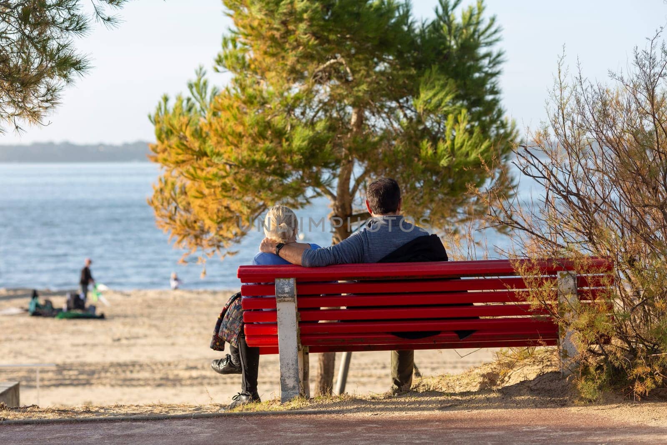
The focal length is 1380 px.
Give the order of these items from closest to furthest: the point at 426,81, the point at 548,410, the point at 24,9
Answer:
the point at 548,410, the point at 24,9, the point at 426,81

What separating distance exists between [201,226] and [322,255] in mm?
10268

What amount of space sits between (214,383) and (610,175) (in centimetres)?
1927

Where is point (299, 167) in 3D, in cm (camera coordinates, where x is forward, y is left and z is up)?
(1568, 39, 63)

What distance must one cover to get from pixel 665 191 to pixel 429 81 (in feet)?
24.1

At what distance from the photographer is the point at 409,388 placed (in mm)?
9883

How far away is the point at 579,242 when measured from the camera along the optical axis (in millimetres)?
8844

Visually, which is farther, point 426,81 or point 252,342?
point 426,81

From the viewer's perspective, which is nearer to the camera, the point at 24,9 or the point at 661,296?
the point at 661,296

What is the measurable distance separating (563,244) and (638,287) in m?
0.78

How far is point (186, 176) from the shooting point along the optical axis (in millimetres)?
16109

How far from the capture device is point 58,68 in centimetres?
1067

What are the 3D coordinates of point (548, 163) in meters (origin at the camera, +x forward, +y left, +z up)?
(9.11, -1.42, 0.39)

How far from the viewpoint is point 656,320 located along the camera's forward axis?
852 centimetres

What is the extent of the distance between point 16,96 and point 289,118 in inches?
218

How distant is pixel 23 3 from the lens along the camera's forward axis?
10.5 m

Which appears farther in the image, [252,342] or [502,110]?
[502,110]

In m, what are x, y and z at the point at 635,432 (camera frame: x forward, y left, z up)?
(7.07, -1.55, -1.08)

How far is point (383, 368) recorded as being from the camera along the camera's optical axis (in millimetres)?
29516

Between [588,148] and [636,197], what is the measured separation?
0.59 m

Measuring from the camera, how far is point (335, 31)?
51.5ft

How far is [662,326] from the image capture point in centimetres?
800

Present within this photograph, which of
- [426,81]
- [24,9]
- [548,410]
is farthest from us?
[426,81]
